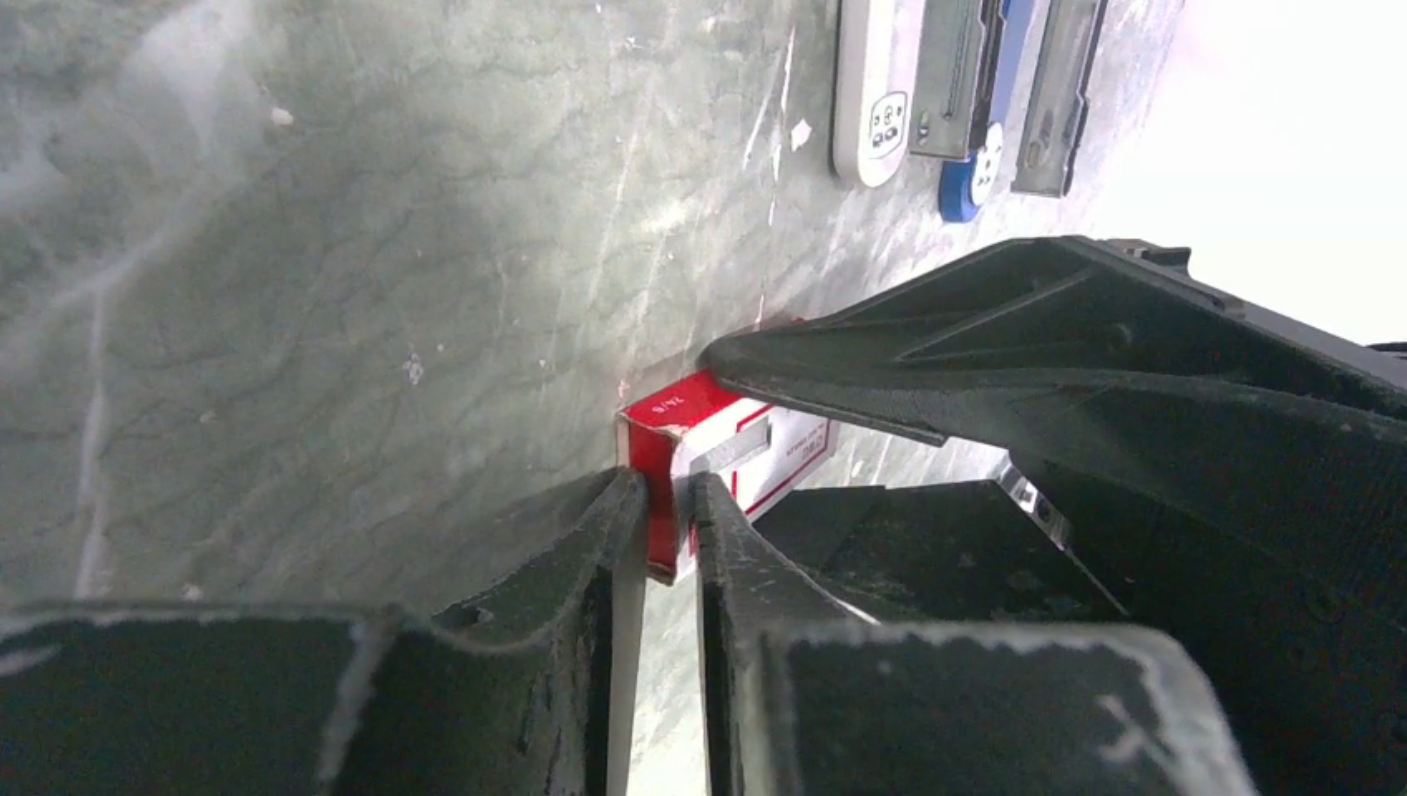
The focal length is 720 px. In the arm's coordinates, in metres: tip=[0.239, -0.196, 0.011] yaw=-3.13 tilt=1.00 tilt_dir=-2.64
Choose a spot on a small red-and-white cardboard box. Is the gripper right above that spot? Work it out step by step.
Small red-and-white cardboard box: pixel (696, 430)
Where the gripper would land: (638, 471)
Offset right in the image ~ 0.000 m
Offset up in the image ~ 0.016 m
Image right, in the arm's axes = (cos(yaw), sin(yaw)) = (cos(-3.13), sin(-3.13)) = (-1.000, -0.012)
Image up, in the arm's axes = (-sin(yaw), cos(yaw)) = (0.012, -1.000)
Move = offset right * image right + offset up * image up = 0.000 * (-1.000, -0.012) + 0.016 * (0.012, -1.000) = (0.000, -0.016) m
Goal = tip + move = (0.239, -0.196) + (0.000, -0.016) = (0.239, -0.212) m
Length of the move = sqrt(0.000**2 + (-0.016)**2) = 0.016 m
Lined up (within 0.02 m)? 0.016 < 0.02, so yes
